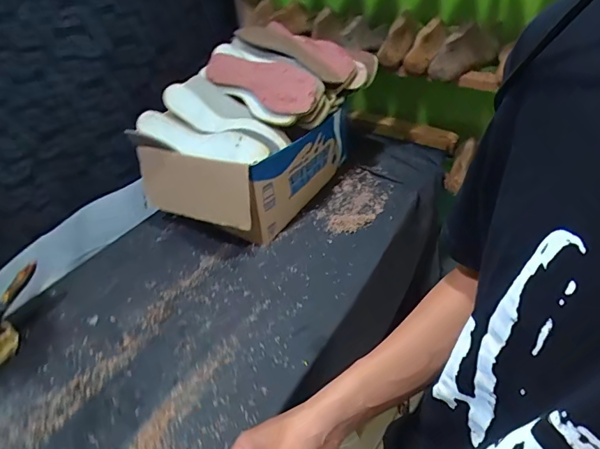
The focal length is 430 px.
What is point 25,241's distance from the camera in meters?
0.853

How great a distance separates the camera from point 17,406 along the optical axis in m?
0.582

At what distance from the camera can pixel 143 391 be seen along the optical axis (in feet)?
1.908

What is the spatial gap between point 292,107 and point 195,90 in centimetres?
17.6

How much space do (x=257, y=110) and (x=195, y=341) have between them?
1.309ft

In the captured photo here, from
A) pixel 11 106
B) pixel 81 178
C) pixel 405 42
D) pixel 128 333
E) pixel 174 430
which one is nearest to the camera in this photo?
pixel 174 430

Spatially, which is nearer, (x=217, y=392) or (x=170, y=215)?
(x=217, y=392)

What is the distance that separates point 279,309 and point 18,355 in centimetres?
38.0

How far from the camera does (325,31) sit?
2.830 ft

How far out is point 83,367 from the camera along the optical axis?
64.3 cm

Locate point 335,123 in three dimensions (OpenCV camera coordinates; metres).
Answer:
(0.070, -0.195, 0.827)

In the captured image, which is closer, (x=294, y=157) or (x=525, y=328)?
(x=525, y=328)

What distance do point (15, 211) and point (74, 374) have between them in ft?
1.202

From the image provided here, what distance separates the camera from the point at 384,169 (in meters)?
0.967

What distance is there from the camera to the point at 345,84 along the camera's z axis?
784mm

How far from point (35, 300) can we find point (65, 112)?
0.372 m

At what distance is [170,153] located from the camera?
71.5 cm

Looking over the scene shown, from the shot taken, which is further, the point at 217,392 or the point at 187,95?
the point at 187,95

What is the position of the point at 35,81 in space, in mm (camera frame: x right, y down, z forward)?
(-461, -249, 746)

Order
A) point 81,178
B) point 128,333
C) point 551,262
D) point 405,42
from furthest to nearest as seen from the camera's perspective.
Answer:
point 81,178 > point 405,42 > point 128,333 > point 551,262

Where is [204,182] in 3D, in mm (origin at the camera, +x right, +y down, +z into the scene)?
(-181, -80, 807)

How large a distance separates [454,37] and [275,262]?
51.5 centimetres

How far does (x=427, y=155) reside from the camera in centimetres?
100.0
